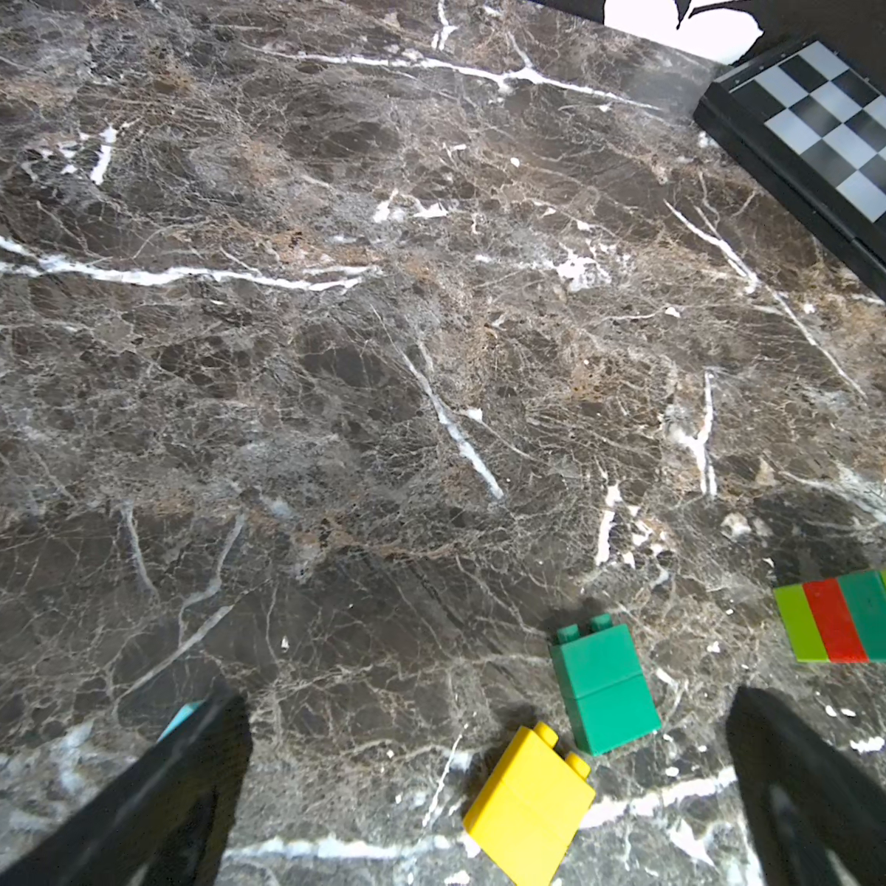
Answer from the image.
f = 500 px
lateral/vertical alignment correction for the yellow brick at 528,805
I'd say 1.7 cm to the right and 10.7 cm down.
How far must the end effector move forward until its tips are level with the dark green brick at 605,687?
Still 7.2 cm.
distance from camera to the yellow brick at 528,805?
That's 17.9 cm.
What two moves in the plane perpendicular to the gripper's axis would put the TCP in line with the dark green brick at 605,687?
To line the gripper up with the dark green brick at 605,687 in its own frame, it should move 5.0 cm to the right and 8.8 cm down.
